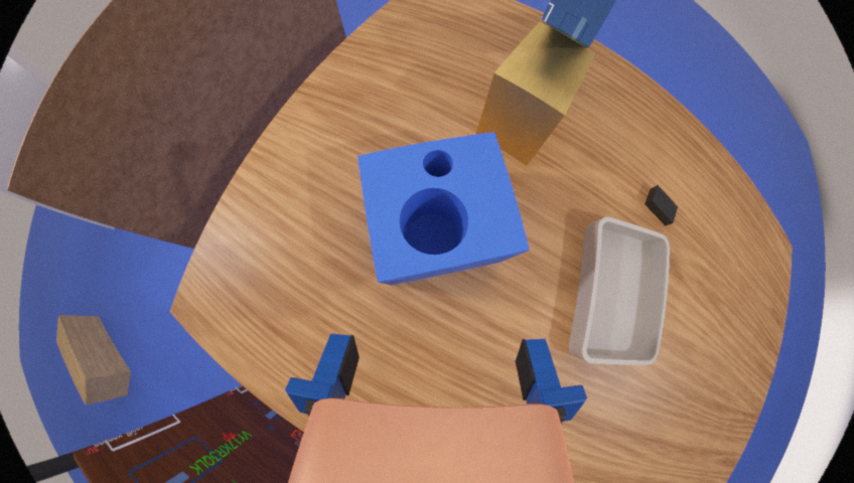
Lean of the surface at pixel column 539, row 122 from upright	0°
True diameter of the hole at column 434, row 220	47 millimetres
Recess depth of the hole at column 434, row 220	67 millimetres
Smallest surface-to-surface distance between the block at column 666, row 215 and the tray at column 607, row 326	36 millimetres
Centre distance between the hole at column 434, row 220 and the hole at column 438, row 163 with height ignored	43 millimetres
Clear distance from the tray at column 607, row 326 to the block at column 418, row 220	88 millimetres
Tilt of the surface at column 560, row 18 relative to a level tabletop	57°
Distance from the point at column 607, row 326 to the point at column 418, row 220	228 millimetres
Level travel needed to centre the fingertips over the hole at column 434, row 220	80 millimetres
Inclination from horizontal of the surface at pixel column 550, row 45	0°
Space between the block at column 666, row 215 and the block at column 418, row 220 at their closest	207 millimetres
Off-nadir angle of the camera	10°
